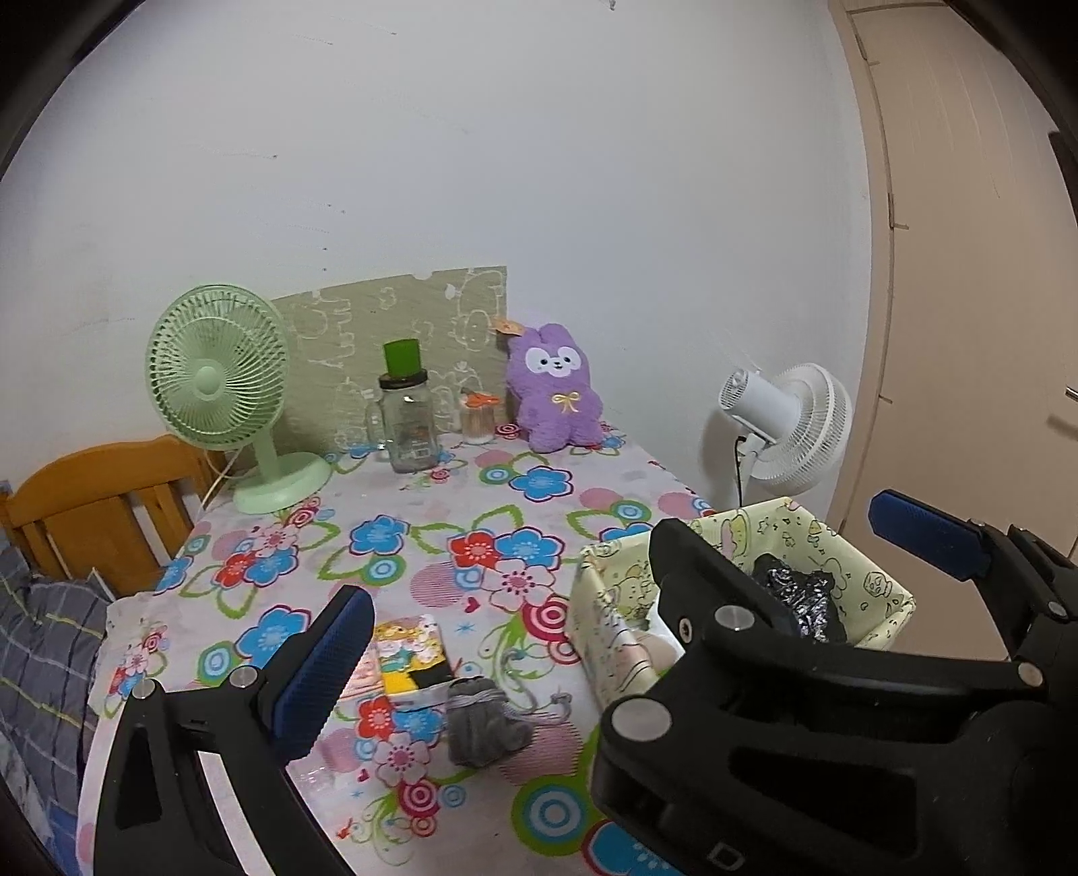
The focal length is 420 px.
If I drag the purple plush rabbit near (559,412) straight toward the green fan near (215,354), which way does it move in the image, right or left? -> Left
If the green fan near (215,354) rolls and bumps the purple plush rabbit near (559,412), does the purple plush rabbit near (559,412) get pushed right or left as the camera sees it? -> Right
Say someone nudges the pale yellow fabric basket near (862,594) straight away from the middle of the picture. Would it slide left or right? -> Right
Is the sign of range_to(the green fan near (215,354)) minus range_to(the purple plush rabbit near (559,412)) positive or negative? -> Negative
